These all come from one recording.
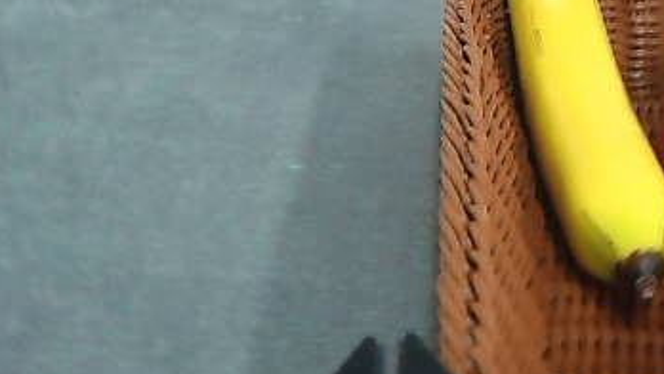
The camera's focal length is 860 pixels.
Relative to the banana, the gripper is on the left.
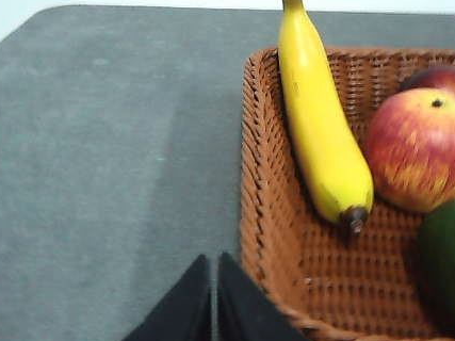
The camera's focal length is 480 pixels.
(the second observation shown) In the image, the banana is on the right.
